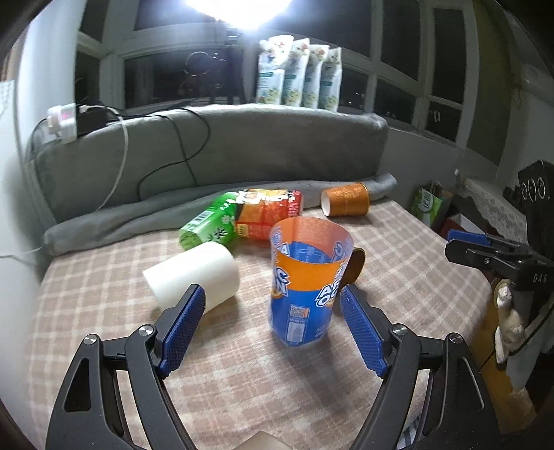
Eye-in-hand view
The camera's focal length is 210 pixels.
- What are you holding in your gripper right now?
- Nothing; the gripper is open
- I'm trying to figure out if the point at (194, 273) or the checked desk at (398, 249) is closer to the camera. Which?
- The point at (194, 273)
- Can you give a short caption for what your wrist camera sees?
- Cups and cans on a checked tablecloth
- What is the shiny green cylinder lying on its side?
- A drink can
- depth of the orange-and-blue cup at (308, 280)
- Roughly 143 mm
